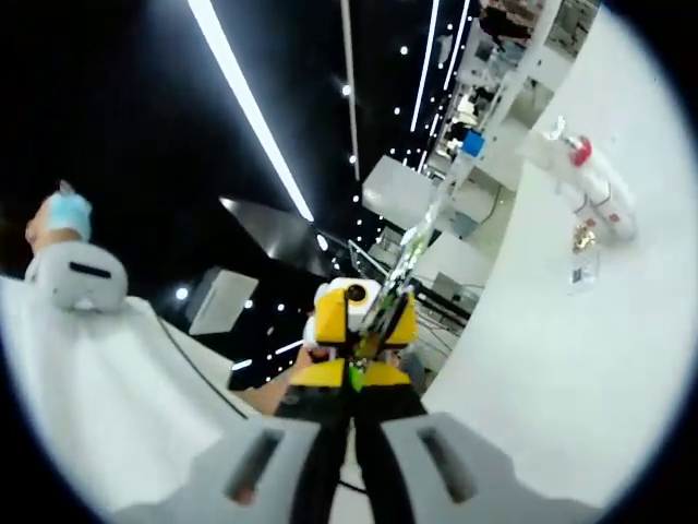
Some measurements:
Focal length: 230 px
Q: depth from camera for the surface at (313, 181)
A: 3.5 m
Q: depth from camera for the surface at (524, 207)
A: 0.5 m
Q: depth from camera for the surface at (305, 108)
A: 2.4 m
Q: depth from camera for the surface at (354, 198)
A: 5.1 m
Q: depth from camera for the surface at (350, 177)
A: 4.4 m
